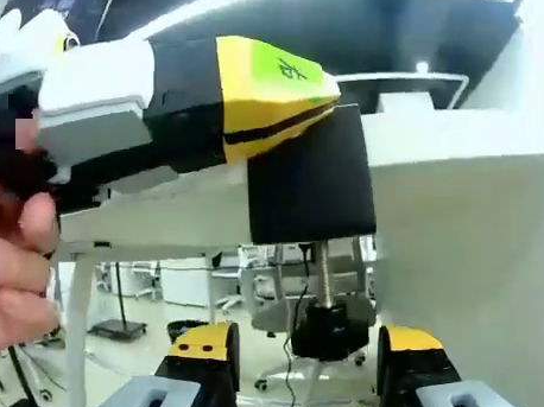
Work out how far the point at (x=402, y=99) is from the camera's viewpoint.
Answer:
2.80 metres
Is the distance from the camera to the point at (x=387, y=48) smaller than the distance from the camera to the point at (x=258, y=377)?
Answer:
No
What's the depth to the point at (x=374, y=216)?
Answer:
0.09 metres
Is the point at (x=337, y=230) at a shallower depth than the point at (x=428, y=63)?
Answer:
Yes
Based on this photo, what's the distance between the point at (x=400, y=99) and the point at (x=374, y=216)?
Answer:
3.47 metres
